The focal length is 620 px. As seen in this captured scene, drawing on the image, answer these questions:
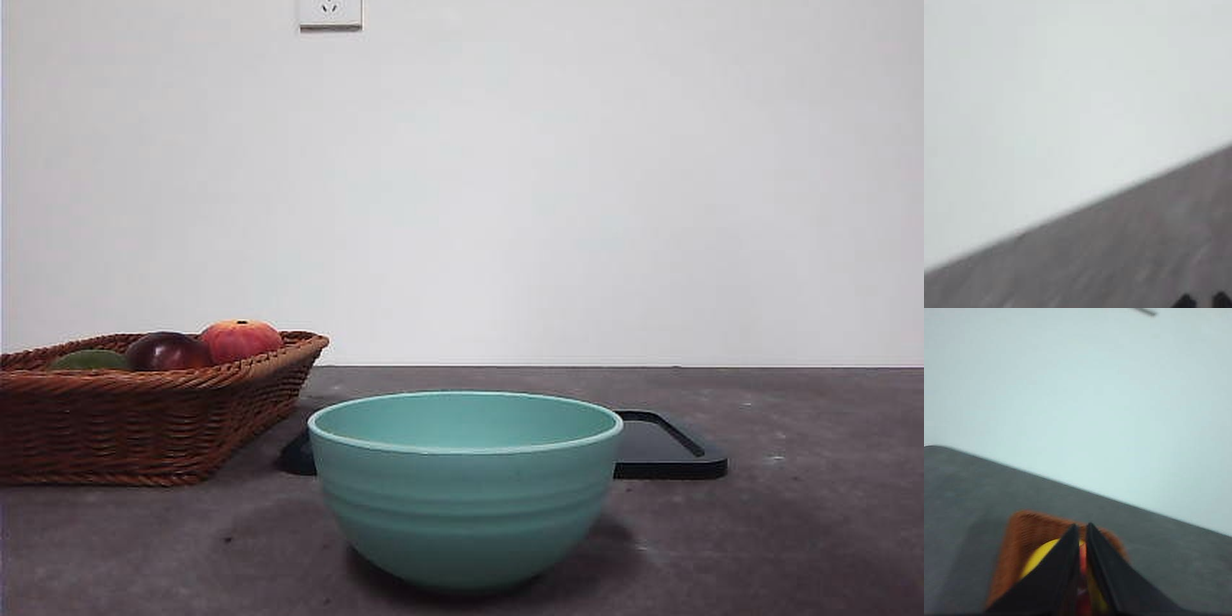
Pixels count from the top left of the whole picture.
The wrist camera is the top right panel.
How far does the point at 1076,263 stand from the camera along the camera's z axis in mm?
742

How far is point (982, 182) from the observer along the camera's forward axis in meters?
0.950

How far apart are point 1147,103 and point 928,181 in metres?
0.365

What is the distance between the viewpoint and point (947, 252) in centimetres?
102.0

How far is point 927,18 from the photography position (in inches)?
34.41

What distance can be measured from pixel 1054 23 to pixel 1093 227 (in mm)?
266

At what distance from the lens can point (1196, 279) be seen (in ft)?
1.828

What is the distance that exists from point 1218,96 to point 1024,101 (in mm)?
268

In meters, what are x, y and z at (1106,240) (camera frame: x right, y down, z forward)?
(0.034, 0.104, 0.747)

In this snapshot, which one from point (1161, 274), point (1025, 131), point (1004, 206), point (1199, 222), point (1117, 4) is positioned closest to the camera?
point (1161, 274)

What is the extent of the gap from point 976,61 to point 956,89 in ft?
0.182

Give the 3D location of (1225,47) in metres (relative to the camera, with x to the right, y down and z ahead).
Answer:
(0.180, -0.133, 0.745)

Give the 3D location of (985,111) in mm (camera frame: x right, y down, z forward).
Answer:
(-126, -59, 900)

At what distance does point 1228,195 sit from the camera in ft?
2.188

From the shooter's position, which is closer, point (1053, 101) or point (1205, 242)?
point (1205, 242)

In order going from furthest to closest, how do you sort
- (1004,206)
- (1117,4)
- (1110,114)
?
1. (1004,206)
2. (1110,114)
3. (1117,4)

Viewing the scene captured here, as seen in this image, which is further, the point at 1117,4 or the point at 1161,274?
the point at 1117,4

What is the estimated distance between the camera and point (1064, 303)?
67.2 cm

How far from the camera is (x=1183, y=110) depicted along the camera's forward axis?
798mm

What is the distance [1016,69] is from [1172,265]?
1.238 ft

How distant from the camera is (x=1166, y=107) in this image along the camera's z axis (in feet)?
2.639

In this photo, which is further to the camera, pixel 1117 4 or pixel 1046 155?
pixel 1046 155

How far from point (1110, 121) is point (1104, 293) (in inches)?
10.89
